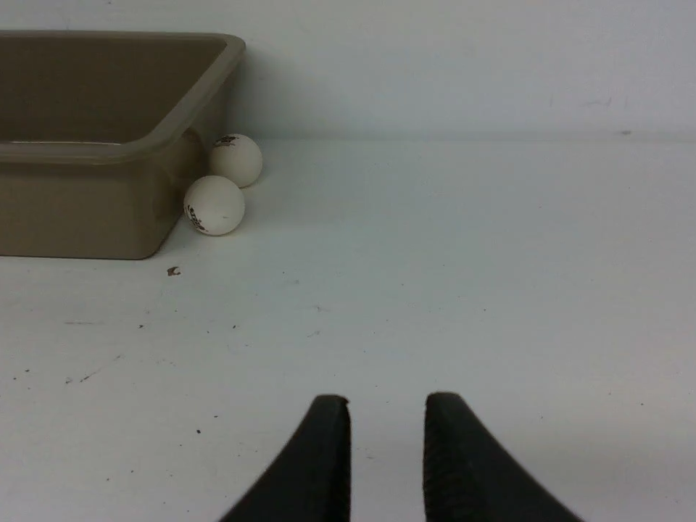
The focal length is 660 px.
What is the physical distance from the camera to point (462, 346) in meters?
0.359

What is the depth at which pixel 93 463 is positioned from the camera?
0.306 metres

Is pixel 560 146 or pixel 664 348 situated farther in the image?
pixel 560 146

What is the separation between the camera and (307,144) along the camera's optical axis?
0.591 m

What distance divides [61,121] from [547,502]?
1.954 feet

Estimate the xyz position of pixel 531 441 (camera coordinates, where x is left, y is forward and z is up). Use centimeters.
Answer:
(-8.6, 30.4, -8.4)

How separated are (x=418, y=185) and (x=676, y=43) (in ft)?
0.803

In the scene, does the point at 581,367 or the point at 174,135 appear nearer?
the point at 581,367

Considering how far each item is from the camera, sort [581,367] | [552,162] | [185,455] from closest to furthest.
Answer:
[185,455]
[581,367]
[552,162]

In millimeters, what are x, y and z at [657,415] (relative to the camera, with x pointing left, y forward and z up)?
(-149, 312, -74)

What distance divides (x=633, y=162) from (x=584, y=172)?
47 mm

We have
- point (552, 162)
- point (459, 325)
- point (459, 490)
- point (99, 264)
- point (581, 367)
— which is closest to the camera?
point (459, 490)

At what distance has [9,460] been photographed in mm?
310

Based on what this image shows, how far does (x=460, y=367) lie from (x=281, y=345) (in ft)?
0.326

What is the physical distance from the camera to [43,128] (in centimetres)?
59.1

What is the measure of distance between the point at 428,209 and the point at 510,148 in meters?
0.127

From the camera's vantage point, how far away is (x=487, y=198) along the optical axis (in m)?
0.495

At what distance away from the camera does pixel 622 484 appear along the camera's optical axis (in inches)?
11.11

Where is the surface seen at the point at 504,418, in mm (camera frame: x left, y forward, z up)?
(-76, 316, -76)

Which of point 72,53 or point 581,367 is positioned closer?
point 581,367

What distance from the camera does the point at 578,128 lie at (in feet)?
1.926

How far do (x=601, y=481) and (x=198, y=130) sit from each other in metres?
0.332

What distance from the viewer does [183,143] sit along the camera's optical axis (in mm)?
433
